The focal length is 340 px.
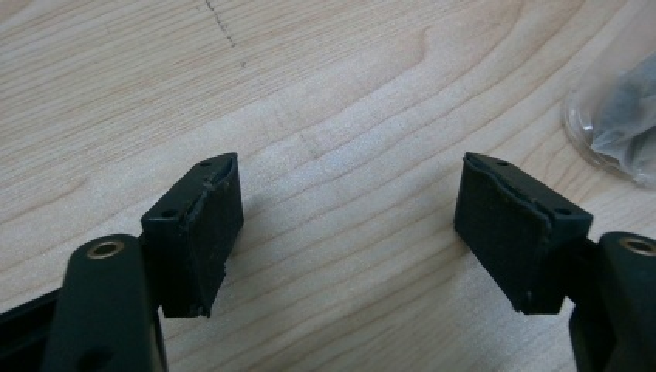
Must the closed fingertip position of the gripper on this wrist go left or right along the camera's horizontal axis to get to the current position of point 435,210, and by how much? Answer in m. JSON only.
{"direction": "right", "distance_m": 0.024}

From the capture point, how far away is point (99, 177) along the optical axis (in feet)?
0.355

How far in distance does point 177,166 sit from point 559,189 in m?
0.126

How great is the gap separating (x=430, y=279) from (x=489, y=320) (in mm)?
19

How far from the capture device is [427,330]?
94 millimetres

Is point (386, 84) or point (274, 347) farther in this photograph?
point (386, 84)

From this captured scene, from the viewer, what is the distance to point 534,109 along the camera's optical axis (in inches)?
4.80

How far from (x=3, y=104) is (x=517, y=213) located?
165 mm

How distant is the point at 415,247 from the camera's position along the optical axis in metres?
0.103

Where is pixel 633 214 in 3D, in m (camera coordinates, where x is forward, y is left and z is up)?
(0.107, -0.098, -0.009)

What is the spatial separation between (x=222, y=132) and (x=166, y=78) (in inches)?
1.29

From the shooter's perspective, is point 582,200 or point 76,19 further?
point 76,19

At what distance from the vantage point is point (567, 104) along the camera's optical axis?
122 mm

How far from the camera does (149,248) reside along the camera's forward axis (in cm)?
6.6

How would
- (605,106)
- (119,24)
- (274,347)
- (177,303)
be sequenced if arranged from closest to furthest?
(177,303), (274,347), (605,106), (119,24)

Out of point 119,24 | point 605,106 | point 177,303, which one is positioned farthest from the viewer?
point 119,24

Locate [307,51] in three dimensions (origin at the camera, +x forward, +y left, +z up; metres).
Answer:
(0.130, 0.008, 0.052)

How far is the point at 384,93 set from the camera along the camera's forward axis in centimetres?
12.3

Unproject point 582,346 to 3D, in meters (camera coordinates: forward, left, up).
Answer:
(0.063, -0.048, -0.030)

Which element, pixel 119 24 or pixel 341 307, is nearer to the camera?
pixel 341 307

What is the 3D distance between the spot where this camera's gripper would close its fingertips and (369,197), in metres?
0.005

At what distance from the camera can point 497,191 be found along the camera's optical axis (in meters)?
0.077

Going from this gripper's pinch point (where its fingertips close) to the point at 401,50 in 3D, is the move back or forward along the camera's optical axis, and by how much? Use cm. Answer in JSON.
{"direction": "forward", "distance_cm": 2.0}

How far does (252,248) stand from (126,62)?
0.088 m

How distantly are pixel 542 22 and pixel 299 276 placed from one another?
0.141m

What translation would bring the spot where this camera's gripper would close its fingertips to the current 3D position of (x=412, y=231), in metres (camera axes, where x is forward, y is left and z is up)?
(-0.007, -0.016, -0.012)

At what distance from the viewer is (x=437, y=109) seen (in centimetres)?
12.1
